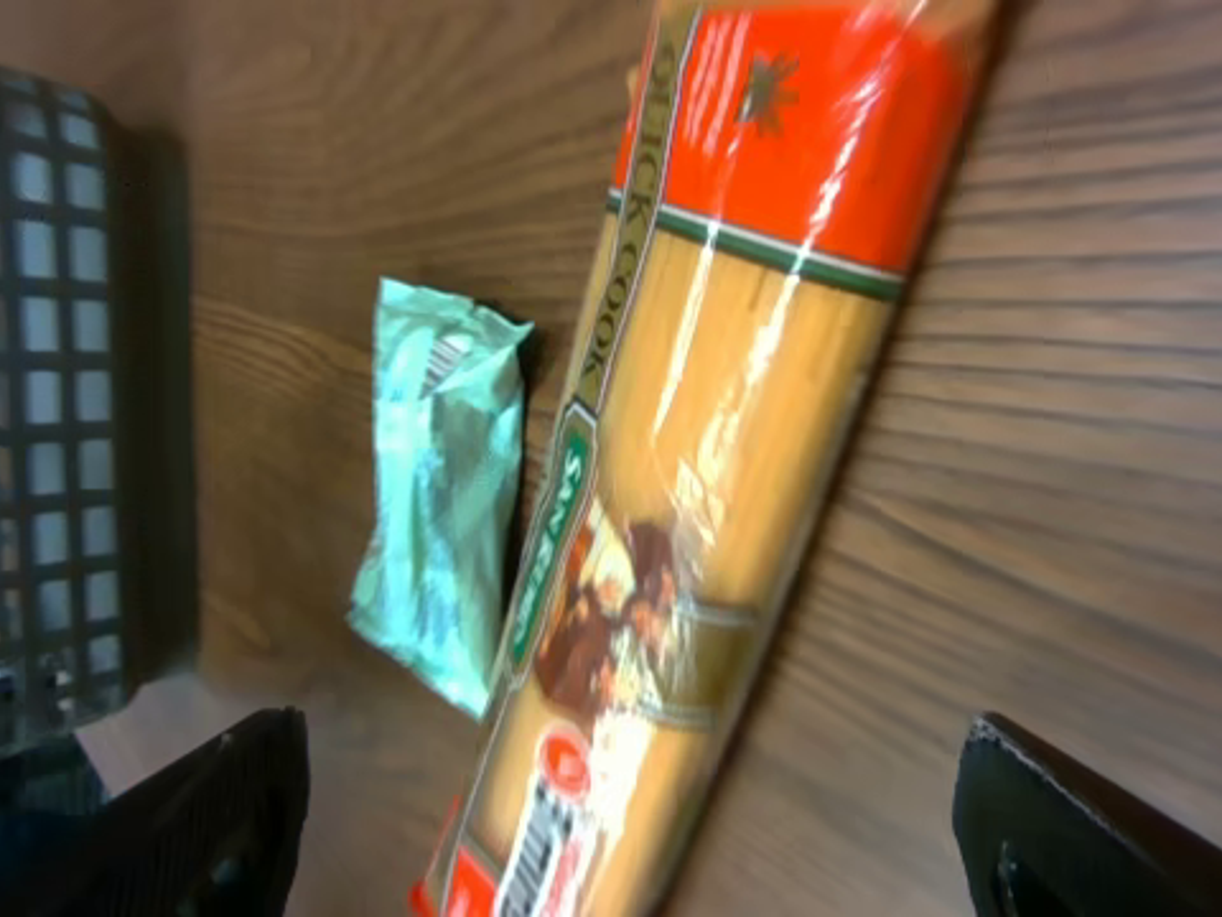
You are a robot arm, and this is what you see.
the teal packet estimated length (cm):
12.7
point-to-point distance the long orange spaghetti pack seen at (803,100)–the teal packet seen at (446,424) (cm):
14.4
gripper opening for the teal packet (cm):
4.6
